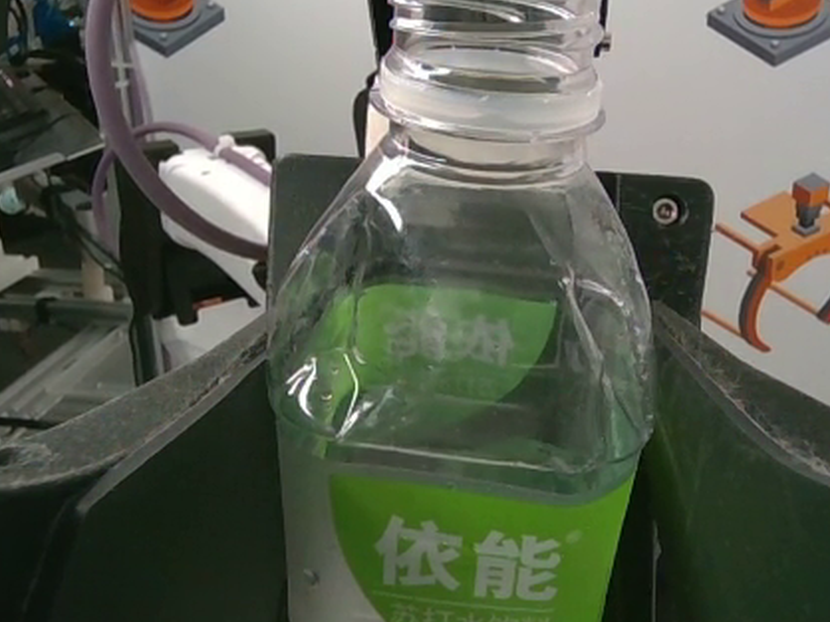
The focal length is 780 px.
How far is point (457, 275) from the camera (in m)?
0.112
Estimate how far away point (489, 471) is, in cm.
10.8
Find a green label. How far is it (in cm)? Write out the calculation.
Position in the image: (485, 581)
Edges: (358, 582), (606, 588)
Span in the image = sqrt((606 - 358)^2 + (588 - 582)^2) = 248 px
Actual span ≈ 3.7 cm
Distance from the camera = focal length * actual span / span in the image = 780 * 3.7 / 248 = 11.6 cm
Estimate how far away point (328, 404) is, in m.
0.111
